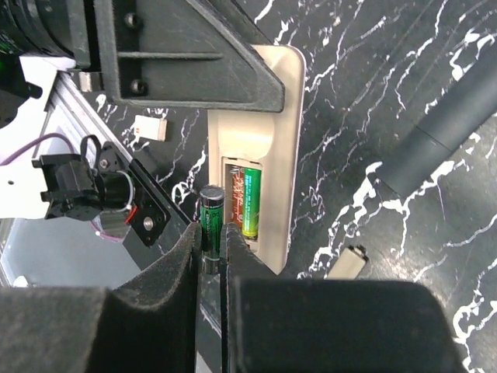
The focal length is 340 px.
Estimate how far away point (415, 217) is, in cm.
31.1
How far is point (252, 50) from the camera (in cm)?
14.7
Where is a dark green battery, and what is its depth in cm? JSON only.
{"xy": [212, 217], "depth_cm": 14.0}
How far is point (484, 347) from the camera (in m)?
0.282
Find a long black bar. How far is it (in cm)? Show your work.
Location: (456, 116)
Edge pixels: (444, 94), (477, 128)
Span in pixels = sqrt((477 - 444)^2 + (128 - 94)^2) = 47 px
True span: about 3.9 cm
Depth = focal length * true span / span in pixels = 340 * 3.9 / 47 = 28.2 cm
